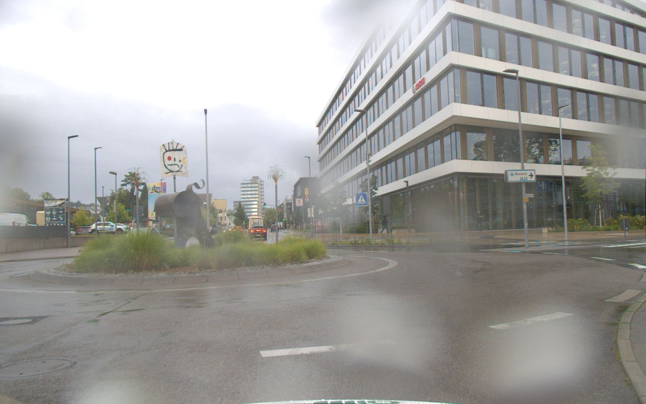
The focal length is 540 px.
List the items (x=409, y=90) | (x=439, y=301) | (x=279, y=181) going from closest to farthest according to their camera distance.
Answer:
(x=439, y=301)
(x=279, y=181)
(x=409, y=90)

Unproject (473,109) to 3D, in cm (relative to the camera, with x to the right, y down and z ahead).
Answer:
(1261, -738, 4703)

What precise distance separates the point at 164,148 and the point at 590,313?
47.3 ft

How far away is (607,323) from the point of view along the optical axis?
6865 millimetres

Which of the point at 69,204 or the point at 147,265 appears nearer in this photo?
the point at 147,265

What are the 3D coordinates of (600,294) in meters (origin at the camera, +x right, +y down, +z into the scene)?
(4.69, 1.56, 9.35)

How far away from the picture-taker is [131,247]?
575 inches

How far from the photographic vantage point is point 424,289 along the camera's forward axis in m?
10.5

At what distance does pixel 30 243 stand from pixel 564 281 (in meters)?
34.5

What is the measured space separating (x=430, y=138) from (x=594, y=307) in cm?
5004

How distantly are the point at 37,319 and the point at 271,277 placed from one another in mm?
5992

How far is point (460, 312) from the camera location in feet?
25.6

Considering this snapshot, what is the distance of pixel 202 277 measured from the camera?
13.3m

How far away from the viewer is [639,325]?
6.53 m

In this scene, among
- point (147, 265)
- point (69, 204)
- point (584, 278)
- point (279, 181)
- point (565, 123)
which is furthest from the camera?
point (565, 123)

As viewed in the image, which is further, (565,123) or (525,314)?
(565,123)

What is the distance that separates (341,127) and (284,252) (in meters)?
19.6

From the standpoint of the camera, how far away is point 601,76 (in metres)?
58.8

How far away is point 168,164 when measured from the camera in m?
18.3

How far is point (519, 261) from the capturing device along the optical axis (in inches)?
650

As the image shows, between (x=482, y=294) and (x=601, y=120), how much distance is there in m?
56.2

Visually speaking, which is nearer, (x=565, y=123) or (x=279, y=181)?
(x=279, y=181)

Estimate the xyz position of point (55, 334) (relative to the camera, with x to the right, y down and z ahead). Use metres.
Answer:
(-3.56, 1.69, 7.10)
